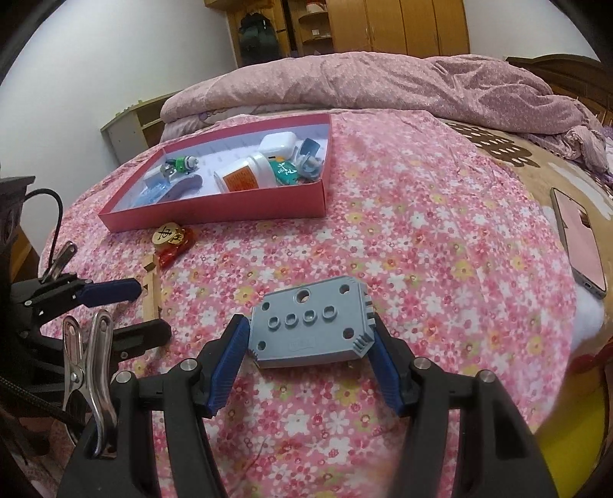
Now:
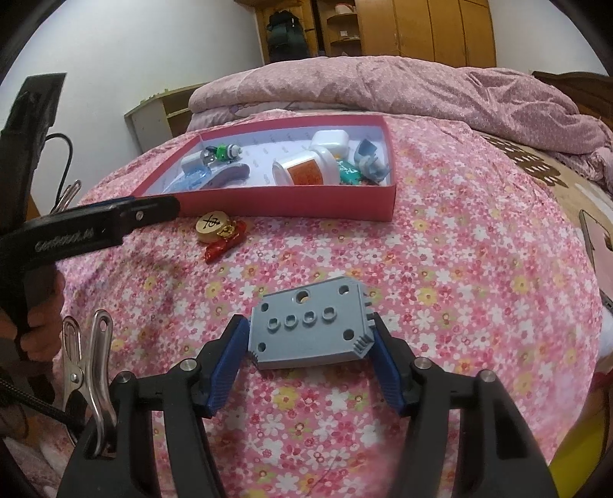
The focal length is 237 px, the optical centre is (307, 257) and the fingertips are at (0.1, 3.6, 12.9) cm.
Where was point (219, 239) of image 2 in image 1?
[170, 246]
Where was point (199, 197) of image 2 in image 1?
[155, 210]
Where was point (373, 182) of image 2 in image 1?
[309, 180]
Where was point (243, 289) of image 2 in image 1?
[188, 291]
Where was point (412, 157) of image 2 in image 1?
[357, 151]
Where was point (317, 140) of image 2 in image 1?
[264, 145]
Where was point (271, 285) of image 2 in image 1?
[210, 286]
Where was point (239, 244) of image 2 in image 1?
[187, 251]
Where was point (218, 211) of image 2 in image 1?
[171, 222]
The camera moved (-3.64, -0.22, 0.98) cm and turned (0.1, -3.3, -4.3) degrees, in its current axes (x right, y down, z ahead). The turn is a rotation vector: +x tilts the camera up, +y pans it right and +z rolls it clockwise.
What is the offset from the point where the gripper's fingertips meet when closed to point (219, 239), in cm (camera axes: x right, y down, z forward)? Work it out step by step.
Match in image 1: (170, 246)
Lens distortion: too large to triangulate
Depth by eye ≈ 17.0 cm
Right of the camera ≈ -6.7 cm
Down from the camera ≈ -1.4 cm
Offset = (right, down, depth) - fingertips = (-6.7, -1.4, 17.0) - (0.1, 3.6, 12.9) = (-6.8, -5.0, 4.1) cm
If I closed now, would that point be between the fingertips? no
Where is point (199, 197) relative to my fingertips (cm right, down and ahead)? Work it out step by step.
Match in image 1: (155, 210)
Lens distortion: too large to triangulate
Depth by eye ≈ 18.3 cm
Right of the camera ≈ -9.3 cm
Down from the camera ≈ -5.2 cm
Offset = (right, down, depth) - fingertips = (-9.3, -5.2, 18.3) - (0.1, 3.6, 12.9) = (-9.4, -8.8, 5.4) cm
If I closed now, would that point be between the fingertips? no
